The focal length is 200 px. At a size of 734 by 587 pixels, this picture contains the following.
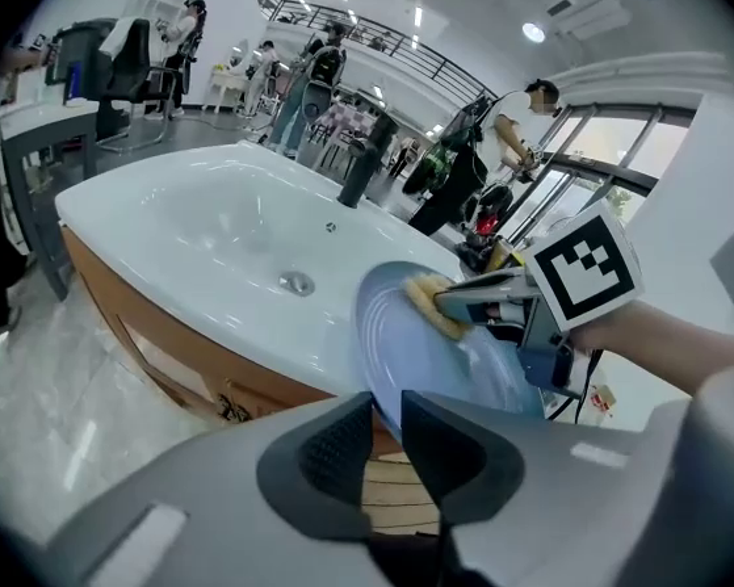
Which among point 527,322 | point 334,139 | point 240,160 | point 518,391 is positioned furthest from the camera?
point 334,139

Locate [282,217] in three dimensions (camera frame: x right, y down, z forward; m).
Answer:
(-0.151, -0.136, 0.333)

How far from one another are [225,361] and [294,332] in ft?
0.22

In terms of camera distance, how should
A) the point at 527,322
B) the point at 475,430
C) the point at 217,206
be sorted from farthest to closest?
the point at 217,206 > the point at 527,322 > the point at 475,430

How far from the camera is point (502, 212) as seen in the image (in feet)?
9.53

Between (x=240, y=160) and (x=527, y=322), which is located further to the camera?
(x=240, y=160)

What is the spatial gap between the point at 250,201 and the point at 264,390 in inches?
11.66

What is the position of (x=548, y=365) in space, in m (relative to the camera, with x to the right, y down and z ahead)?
(0.168, 0.068, 0.136)

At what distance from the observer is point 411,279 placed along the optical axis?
0.22 meters

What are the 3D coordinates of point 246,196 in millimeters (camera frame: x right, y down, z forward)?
(-202, -161, 287)

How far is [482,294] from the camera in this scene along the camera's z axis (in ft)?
0.56

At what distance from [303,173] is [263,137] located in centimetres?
256.3

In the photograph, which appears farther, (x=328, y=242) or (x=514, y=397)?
(x=328, y=242)

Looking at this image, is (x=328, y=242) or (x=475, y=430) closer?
(x=475, y=430)

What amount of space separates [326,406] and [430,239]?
450 millimetres

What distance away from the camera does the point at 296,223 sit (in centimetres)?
34.0

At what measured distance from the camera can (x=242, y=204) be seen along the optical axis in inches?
11.17

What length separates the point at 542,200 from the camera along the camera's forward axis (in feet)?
8.23

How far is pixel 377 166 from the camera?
0.33m

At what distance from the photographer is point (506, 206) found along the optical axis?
9.380 feet

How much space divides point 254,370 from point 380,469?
0.77 m

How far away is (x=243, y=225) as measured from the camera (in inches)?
11.62

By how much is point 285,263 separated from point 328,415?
0.993 feet
